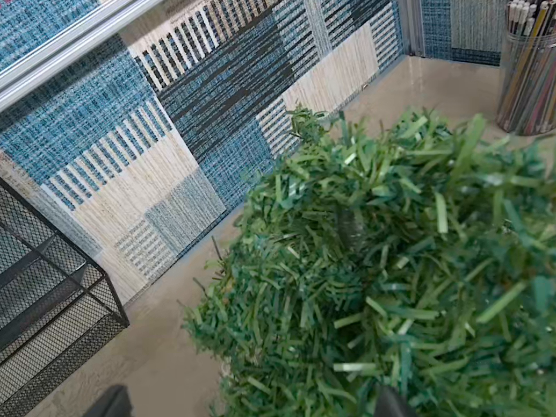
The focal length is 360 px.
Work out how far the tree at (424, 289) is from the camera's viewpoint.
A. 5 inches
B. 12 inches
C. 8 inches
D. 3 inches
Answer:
A.
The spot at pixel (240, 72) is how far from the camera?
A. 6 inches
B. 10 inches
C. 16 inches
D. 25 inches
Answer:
D.
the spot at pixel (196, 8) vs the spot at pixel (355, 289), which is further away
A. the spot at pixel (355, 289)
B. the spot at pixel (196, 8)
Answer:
B.
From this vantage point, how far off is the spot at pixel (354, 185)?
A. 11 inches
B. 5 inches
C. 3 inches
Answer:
B.
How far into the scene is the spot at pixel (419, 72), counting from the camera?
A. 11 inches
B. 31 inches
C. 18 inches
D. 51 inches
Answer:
B.
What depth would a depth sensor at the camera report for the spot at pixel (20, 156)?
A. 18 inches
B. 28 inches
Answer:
A.
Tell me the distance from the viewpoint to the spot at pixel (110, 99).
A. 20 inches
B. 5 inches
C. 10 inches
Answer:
A.
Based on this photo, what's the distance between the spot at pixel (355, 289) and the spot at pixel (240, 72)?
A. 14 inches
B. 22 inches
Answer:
B.
